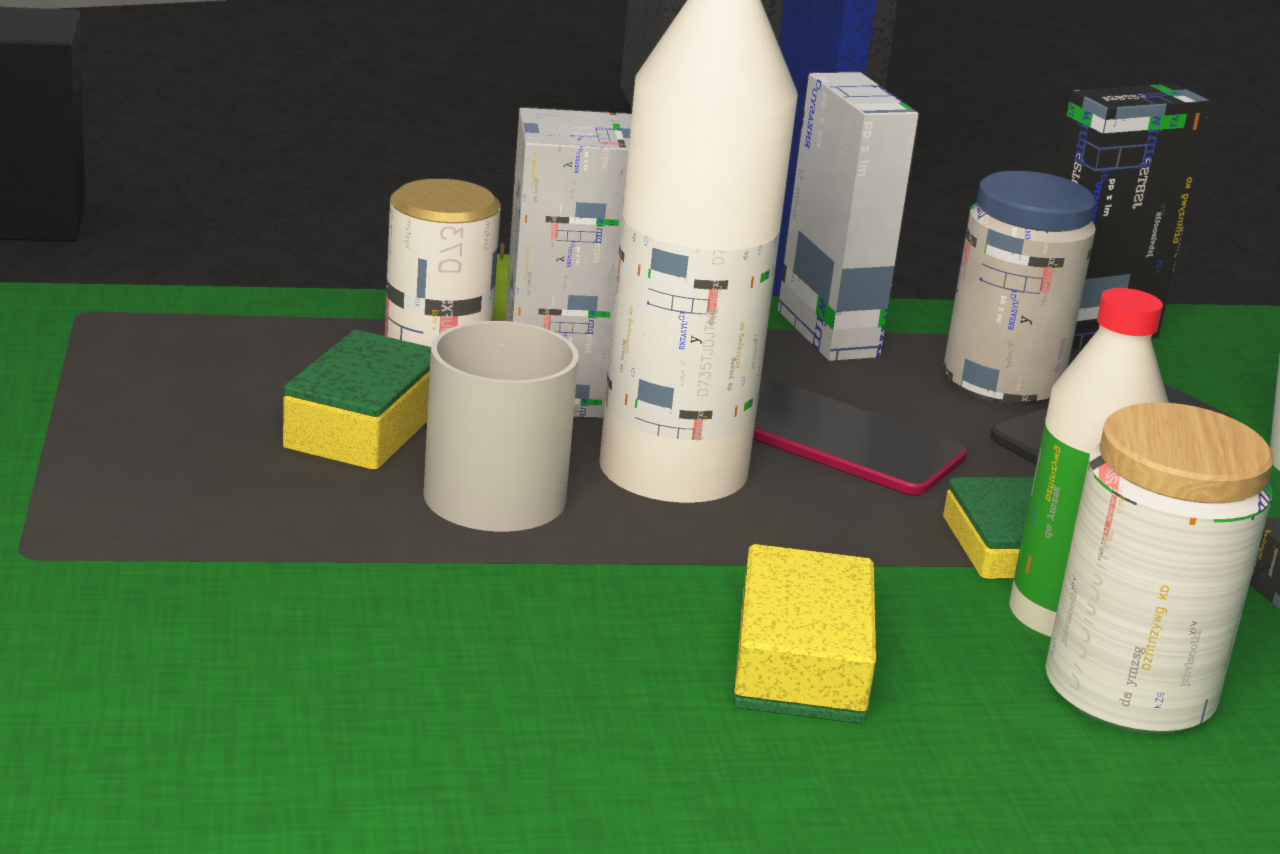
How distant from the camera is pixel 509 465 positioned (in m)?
1.114

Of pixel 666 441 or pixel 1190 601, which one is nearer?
pixel 1190 601

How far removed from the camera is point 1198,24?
5.203 metres

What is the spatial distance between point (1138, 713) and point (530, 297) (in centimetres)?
43.7

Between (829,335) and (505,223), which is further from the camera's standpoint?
(505,223)

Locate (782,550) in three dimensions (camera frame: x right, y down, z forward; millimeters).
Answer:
(73, 64, 1066)

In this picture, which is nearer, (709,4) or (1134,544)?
(1134,544)

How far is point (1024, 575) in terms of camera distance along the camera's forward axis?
1089mm

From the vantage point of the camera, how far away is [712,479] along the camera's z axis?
1.179 meters

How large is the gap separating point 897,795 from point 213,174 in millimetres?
2859

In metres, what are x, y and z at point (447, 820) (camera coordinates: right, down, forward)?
(-0.084, 0.171, 0.901)

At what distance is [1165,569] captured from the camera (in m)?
0.966

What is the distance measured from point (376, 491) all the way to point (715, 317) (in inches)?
8.41

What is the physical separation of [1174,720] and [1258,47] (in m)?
4.371

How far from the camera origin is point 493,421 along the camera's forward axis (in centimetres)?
110.1

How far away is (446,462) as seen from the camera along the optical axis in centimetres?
112.3

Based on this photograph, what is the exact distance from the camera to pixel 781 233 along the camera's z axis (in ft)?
8.987

